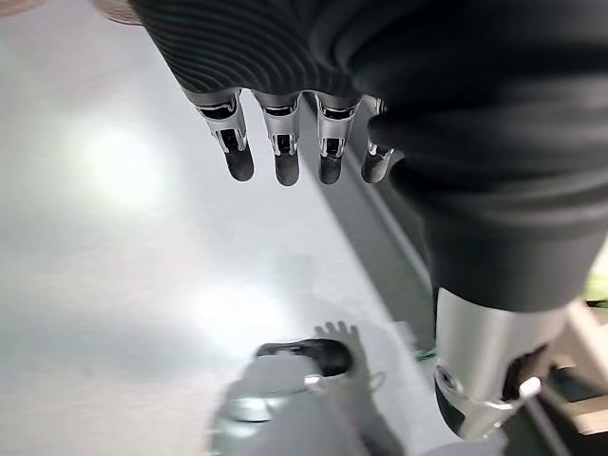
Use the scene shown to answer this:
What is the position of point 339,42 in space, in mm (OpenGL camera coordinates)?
(6, 39, -57)

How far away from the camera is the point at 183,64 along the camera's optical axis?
8.0cm

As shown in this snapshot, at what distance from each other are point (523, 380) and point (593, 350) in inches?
7.48

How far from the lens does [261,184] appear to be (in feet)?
2.584

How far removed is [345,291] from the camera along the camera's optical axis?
0.704 m

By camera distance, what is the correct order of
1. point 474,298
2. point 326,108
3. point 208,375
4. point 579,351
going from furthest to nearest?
point 208,375
point 579,351
point 326,108
point 474,298

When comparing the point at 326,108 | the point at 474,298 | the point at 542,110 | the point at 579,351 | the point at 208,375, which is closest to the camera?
the point at 542,110

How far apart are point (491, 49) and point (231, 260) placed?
709 millimetres

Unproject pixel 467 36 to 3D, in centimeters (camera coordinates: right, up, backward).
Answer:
(2.2, 2.9, -4.1)

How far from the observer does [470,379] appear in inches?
2.85

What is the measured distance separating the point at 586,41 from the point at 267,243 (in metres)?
0.712

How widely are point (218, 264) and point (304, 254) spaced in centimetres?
20.6

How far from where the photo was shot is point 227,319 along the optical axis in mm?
669

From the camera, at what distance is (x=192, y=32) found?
68mm

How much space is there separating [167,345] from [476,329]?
2.286ft

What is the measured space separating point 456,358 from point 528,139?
0.052 meters

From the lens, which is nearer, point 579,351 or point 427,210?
point 427,210

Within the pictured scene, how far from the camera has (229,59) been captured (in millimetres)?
75

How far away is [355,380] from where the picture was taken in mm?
644

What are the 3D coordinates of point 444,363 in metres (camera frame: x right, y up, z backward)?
(0.035, -0.031, -0.079)

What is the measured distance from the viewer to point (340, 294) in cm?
70.1

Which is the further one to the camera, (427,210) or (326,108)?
(326,108)

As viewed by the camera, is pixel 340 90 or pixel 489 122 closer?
pixel 489 122
